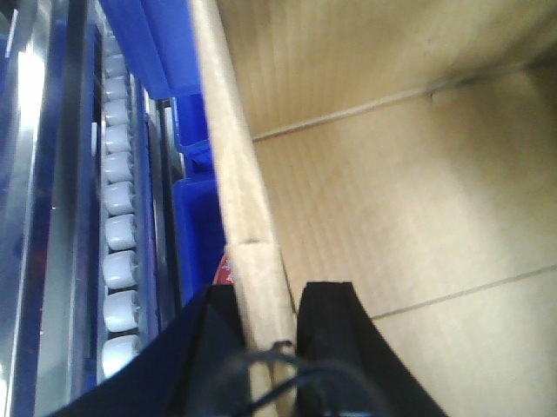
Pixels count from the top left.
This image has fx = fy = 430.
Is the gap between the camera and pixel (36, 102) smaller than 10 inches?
no
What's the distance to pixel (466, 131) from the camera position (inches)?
The range from the camera to pixel (466, 131) is 12.7 inches.
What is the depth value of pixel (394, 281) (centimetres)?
Pixel (394, 281) has a depth from the camera of 28.5 centimetres.
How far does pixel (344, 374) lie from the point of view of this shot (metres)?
Along the camera's viewing axis, pixel (344, 374) is 0.076 metres out.
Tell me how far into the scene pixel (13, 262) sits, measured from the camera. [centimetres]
Pixel (13, 262) lies at roughly 36.8 centimetres from the camera.
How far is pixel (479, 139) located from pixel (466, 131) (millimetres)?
The vector from pixel (479, 139) to pixel (466, 131) has a length of 10 millimetres.
